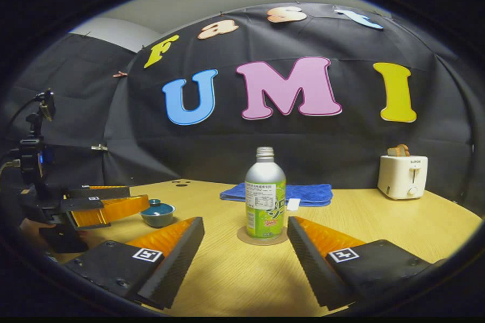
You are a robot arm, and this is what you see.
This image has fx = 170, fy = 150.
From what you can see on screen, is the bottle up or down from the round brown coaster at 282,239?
Up
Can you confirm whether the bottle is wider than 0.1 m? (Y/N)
N
